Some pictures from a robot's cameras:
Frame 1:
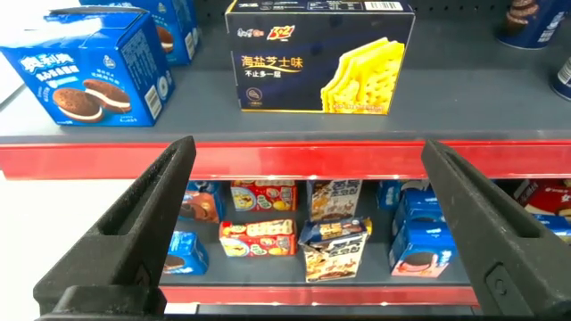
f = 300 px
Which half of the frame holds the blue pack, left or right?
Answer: left
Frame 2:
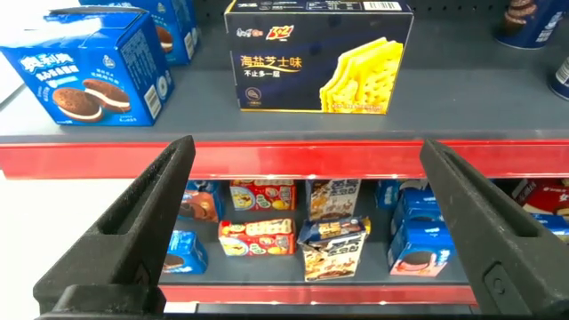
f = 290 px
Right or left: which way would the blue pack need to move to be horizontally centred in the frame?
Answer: right
